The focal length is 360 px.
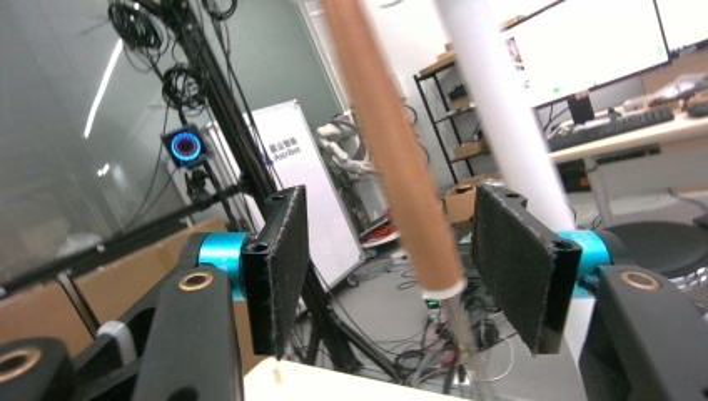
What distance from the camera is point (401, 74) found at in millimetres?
3329

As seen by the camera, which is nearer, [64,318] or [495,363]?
[495,363]

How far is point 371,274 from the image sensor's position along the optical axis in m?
2.70

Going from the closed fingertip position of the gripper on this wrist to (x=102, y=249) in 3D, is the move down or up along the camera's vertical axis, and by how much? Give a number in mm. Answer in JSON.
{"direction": "down", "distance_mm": 154}

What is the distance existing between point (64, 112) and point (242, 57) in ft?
4.54

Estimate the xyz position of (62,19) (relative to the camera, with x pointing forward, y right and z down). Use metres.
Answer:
(2.404, -1.947, -1.202)

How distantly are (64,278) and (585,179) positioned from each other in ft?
10.37

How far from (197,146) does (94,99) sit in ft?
5.71

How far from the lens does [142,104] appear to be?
2.64 metres

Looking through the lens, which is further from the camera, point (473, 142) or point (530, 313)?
point (473, 142)

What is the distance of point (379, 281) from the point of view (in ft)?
8.36

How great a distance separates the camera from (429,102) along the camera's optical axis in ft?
10.79

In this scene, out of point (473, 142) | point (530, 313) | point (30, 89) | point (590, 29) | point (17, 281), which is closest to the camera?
point (530, 313)

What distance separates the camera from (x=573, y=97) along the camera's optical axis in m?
1.44

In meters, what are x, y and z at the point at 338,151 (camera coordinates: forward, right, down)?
(2.899, -0.131, -0.384)

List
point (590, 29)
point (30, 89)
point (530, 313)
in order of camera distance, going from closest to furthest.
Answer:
point (530, 313) → point (590, 29) → point (30, 89)

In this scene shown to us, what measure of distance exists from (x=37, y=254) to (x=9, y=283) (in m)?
1.47

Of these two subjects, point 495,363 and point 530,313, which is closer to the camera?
point 530,313

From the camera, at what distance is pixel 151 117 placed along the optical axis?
266.1cm

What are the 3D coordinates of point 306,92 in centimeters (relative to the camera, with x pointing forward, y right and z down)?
(351.1, -46.6, -103.2)

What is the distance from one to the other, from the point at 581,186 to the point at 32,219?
3.57m

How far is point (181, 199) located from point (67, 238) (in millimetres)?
711

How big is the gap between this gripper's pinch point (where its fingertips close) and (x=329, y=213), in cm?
254.7

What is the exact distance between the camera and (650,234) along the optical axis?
3.234 ft

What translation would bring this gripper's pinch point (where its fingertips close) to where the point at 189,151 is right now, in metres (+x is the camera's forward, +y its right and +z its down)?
(1.179, -0.598, -0.179)

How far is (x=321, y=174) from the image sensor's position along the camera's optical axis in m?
2.65

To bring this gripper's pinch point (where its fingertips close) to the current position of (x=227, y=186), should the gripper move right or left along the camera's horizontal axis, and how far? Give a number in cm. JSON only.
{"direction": "left", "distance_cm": 51.9}
